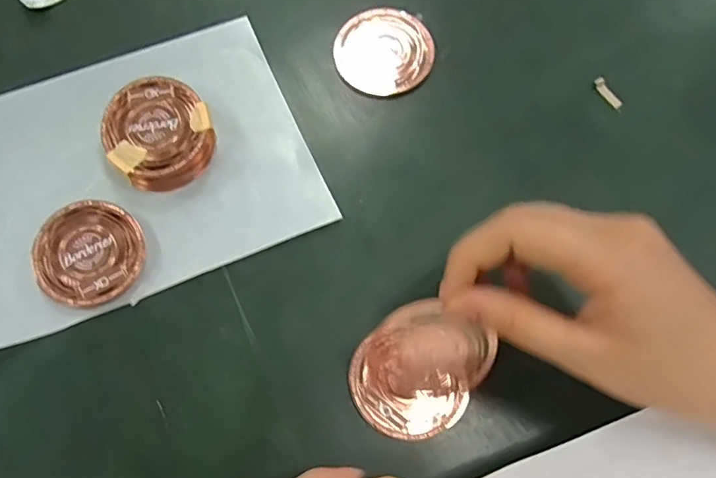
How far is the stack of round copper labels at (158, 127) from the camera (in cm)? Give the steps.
Endpoints: (101, 135), (216, 135)
Real span ≈ 6.7 cm
Span in the image = 216 - 101 = 115 px
Focal length ≈ 520 px
Distance = focal length × real span / span in the image = 520 × 6.7 / 115 = 30.3 cm
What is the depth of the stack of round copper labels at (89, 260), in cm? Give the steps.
Endpoints: (30, 254), (146, 254)
Real span ≈ 6.4 cm
Span in the image = 146 - 30 = 116 px
Distance = focal length × real span / span in the image = 520 × 6.4 / 116 = 28.7 cm
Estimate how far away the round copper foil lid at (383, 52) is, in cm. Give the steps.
Endpoints: (332, 52), (435, 52)
Real span ≈ 6.4 cm
Span in the image = 435 - 332 = 103 px
Distance = focal length × real span / span in the image = 520 × 6.4 / 103 = 32.3 cm
